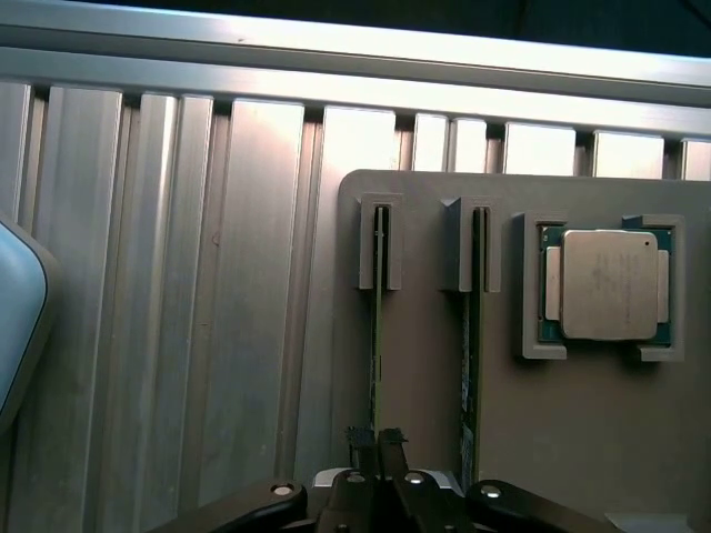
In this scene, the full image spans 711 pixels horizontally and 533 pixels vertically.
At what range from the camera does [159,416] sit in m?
0.185

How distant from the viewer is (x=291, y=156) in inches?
7.46

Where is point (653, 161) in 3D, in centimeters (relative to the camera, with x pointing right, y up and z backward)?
(13.2, 4.9, -19.1)

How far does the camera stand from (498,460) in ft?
0.587

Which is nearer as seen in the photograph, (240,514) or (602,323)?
(240,514)

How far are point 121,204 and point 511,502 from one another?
0.183 metres

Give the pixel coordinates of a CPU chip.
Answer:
(604, 284)

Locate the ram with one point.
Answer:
[379, 322]

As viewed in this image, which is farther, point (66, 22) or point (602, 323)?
point (66, 22)

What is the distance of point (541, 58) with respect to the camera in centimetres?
19.2

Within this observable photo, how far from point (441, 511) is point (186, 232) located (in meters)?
0.151

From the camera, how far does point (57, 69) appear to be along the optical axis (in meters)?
0.188

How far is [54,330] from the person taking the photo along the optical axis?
0.606ft

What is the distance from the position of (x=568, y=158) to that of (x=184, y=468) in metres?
0.213

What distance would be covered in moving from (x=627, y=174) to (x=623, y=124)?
0.023 meters

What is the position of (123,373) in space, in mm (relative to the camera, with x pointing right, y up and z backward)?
(-99, -44, -186)

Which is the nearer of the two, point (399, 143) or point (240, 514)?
point (240, 514)

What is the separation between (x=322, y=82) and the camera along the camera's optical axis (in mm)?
191

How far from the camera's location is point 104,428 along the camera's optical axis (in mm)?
185

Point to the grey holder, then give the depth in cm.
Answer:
[433,422], 17.9 cm
